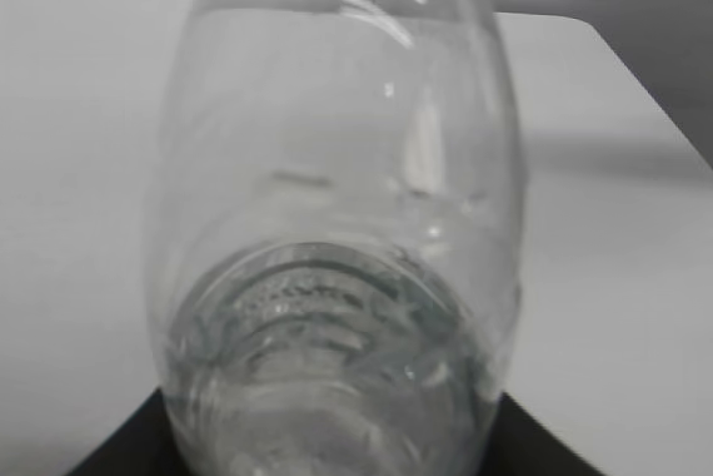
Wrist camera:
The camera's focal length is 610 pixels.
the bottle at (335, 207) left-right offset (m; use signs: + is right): 0.006
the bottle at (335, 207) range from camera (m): 0.283
